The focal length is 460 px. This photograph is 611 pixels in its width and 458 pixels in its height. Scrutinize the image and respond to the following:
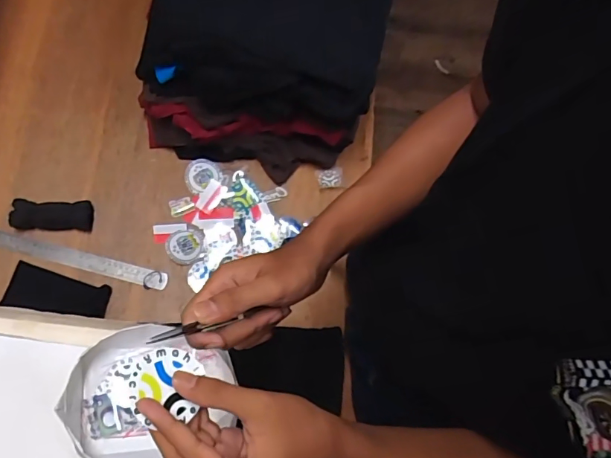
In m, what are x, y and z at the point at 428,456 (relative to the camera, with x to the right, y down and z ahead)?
(0.096, 0.180, 0.353)

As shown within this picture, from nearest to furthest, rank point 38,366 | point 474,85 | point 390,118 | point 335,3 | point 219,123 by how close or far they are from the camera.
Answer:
point 474,85
point 38,366
point 219,123
point 335,3
point 390,118

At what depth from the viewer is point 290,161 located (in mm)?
791

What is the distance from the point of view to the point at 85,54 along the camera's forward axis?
83.0 centimetres

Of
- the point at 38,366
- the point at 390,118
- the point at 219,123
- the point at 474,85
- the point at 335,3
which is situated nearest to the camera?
the point at 474,85

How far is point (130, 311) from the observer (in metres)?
0.716

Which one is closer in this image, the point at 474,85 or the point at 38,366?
the point at 474,85

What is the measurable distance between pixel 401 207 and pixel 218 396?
25.8cm

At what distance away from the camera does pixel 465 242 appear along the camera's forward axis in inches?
25.75

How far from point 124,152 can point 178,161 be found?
0.309ft

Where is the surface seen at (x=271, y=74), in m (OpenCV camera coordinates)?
(-0.051, -0.217, 0.670)

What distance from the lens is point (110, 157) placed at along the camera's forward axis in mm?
782

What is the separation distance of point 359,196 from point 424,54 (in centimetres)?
165.0

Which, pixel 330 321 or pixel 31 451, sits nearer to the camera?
pixel 31 451

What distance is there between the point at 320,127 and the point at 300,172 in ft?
0.332

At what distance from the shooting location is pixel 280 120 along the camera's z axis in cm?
73.4

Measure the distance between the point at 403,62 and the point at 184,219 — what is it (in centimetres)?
137.2

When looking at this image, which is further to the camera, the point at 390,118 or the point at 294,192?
the point at 390,118

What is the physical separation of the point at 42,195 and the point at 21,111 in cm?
15.7

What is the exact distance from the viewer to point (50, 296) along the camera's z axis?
0.705m

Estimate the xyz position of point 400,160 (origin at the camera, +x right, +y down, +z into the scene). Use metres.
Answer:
(0.090, -0.064, 0.458)

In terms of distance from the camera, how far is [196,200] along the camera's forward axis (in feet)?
2.525

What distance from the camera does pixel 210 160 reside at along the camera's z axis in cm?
79.8
